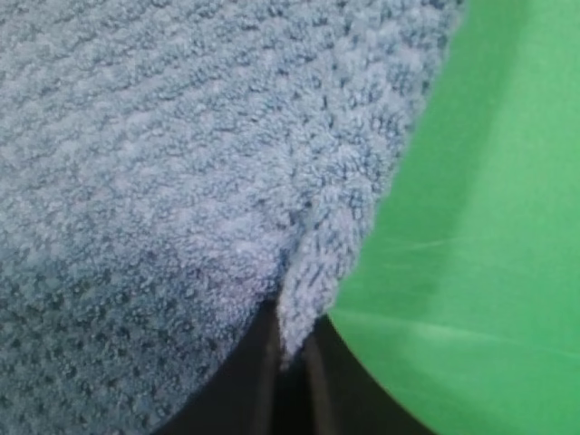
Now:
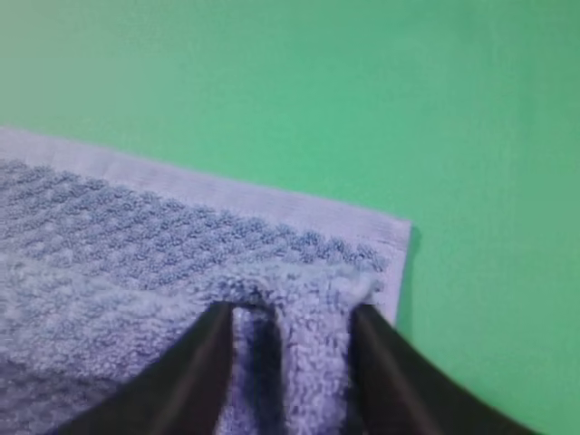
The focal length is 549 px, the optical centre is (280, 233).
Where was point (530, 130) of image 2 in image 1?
out of view
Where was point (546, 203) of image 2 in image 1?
out of view
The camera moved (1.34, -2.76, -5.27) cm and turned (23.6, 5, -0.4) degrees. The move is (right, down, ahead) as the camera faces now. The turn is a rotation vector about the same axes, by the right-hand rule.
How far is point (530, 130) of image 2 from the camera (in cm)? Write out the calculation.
In image 1: out of view, so can't triangulate
Depth by eye ~ 27.3 cm
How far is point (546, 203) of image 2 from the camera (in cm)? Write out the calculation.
In image 1: out of view, so can't triangulate
Depth by eye ~ 26.3 cm
